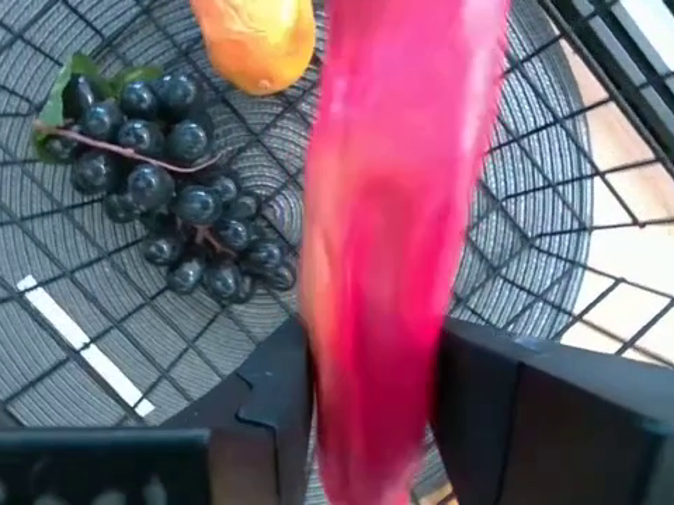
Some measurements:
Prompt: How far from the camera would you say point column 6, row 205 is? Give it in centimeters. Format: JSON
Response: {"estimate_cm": 23.3}

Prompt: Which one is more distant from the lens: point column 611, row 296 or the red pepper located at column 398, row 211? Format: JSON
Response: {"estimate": "point column 611, row 296"}

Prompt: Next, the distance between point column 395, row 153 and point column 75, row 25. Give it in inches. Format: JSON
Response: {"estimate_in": 9.1}

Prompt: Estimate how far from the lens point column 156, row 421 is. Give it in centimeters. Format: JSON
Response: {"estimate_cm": 25.3}

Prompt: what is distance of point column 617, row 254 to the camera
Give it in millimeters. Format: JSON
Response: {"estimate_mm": 268}

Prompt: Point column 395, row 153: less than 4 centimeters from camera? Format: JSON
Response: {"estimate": false}

